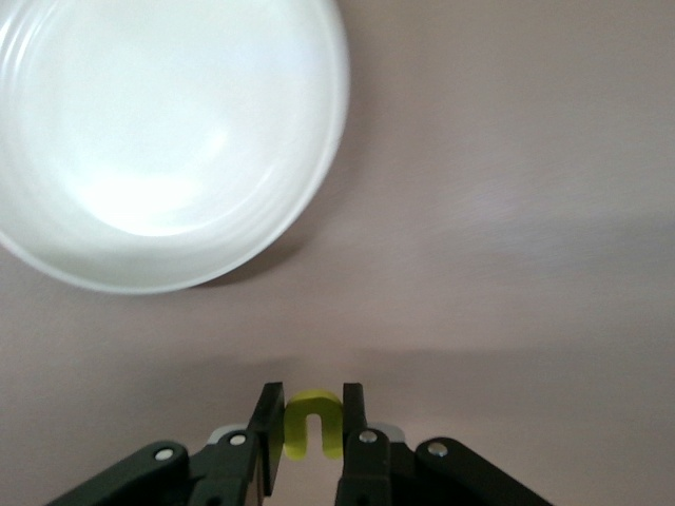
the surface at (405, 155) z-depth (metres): 0.217
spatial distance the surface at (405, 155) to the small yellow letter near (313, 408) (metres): 0.136
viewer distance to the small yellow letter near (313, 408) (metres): 0.152
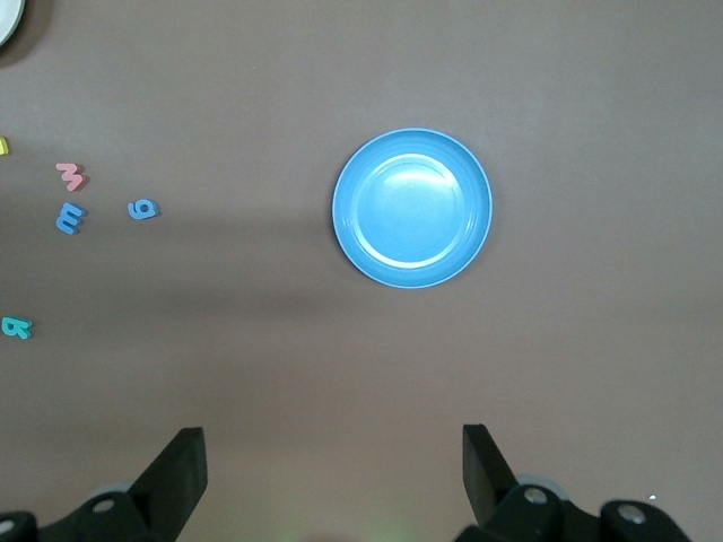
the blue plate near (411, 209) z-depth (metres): 0.558
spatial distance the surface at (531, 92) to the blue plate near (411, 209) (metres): 0.204
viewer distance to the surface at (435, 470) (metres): 0.647
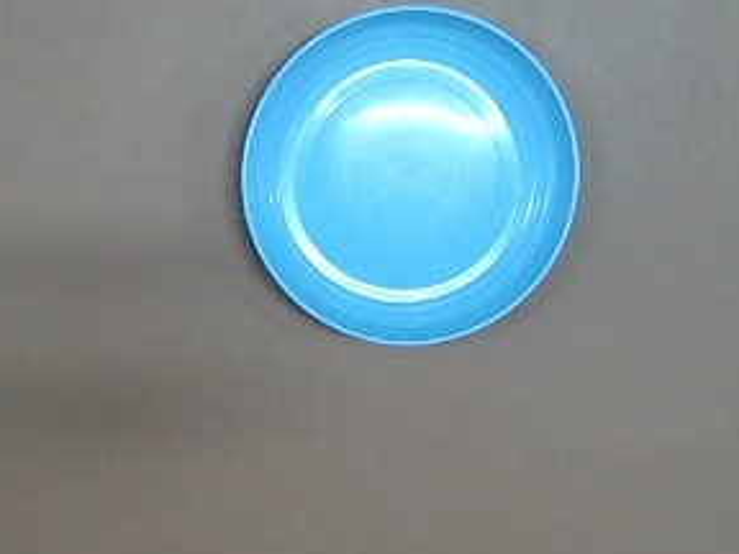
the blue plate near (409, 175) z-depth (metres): 0.603
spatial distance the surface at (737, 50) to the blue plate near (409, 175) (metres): 0.211
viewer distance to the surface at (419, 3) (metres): 0.594
